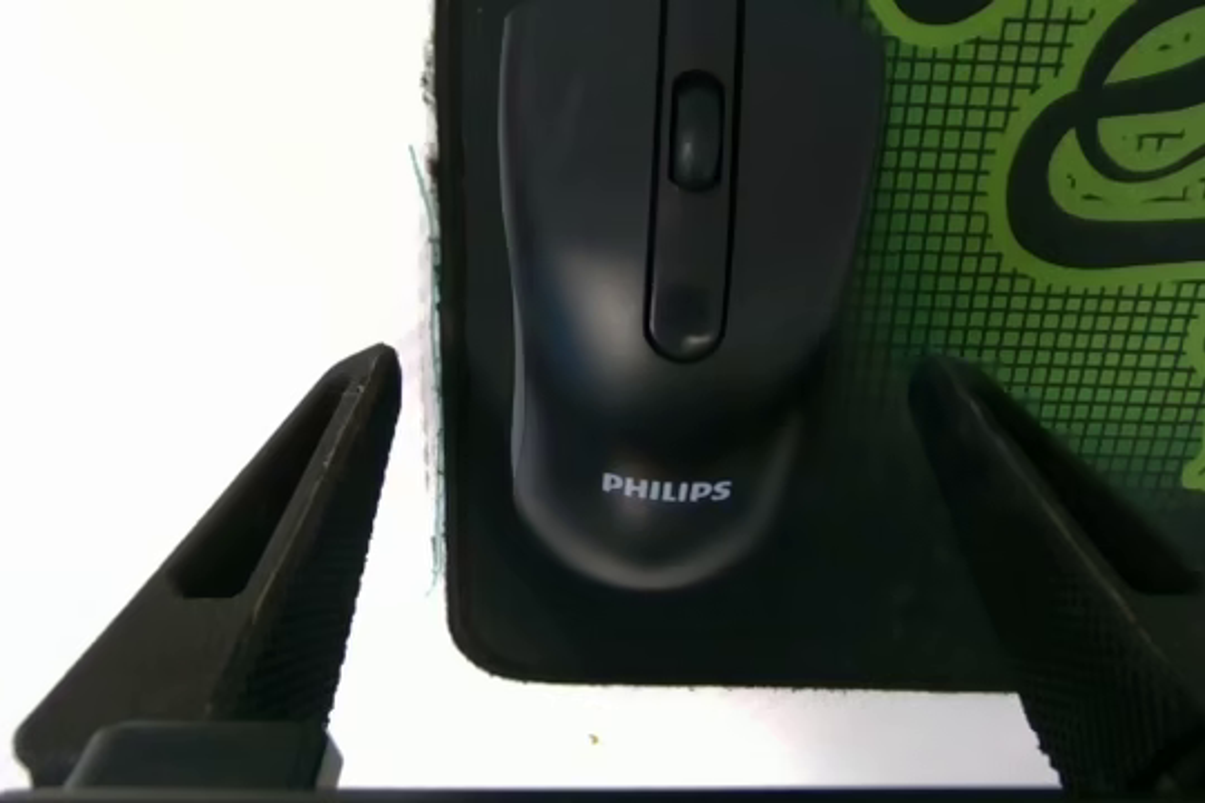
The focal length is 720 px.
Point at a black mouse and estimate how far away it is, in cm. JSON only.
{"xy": [688, 132], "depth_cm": 9.5}
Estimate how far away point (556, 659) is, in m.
0.17
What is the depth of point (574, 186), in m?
0.10
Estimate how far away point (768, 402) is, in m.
0.11
